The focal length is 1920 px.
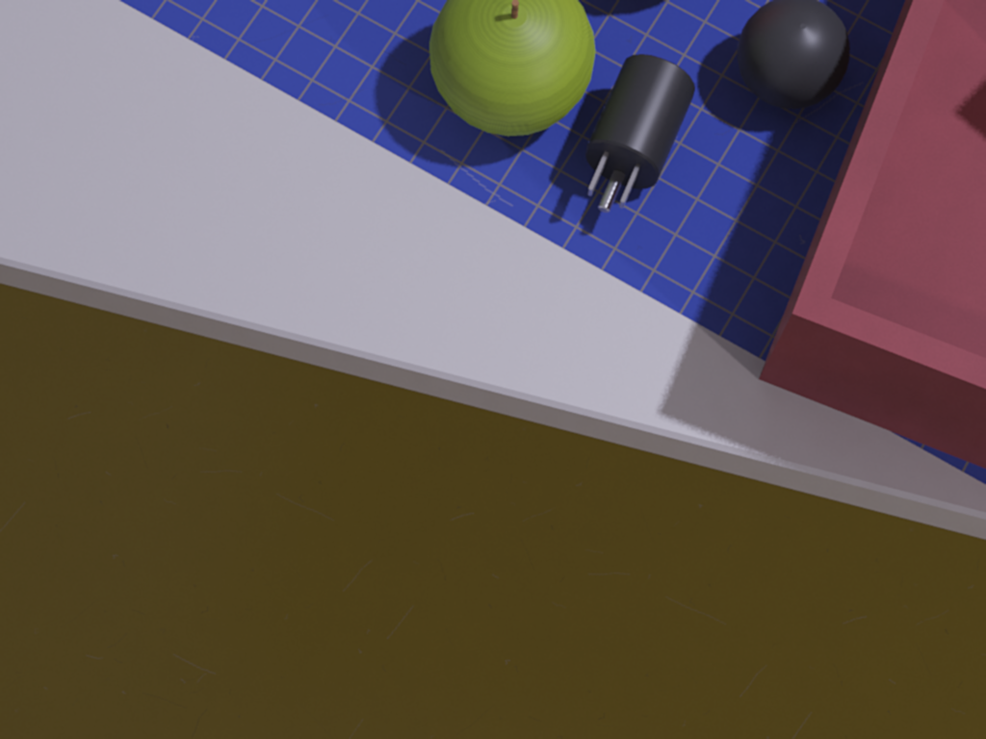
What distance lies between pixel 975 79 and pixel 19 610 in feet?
2.688

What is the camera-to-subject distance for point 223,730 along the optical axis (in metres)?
1.301

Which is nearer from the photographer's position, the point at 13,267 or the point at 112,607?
the point at 13,267

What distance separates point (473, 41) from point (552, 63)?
0.098 feet

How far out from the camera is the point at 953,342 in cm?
71.9

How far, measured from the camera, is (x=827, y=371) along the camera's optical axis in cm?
68.1

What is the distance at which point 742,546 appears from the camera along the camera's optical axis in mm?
1346

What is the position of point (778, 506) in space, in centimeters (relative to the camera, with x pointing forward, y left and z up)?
(135.5, -20.2, -9.7)

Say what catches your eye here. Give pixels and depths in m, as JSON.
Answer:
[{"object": "ball", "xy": [793, 53], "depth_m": 0.712}]

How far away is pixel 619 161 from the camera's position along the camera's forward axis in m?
0.718

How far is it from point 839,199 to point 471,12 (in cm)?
15.2

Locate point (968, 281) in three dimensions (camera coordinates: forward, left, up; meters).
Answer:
(0.726, -0.180, 0.033)

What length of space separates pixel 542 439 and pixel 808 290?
72.8cm

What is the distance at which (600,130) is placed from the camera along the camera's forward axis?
2.337ft

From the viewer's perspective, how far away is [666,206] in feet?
2.415

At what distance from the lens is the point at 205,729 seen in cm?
130.1

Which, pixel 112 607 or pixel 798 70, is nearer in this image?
pixel 798 70

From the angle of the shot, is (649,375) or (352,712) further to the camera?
(352,712)
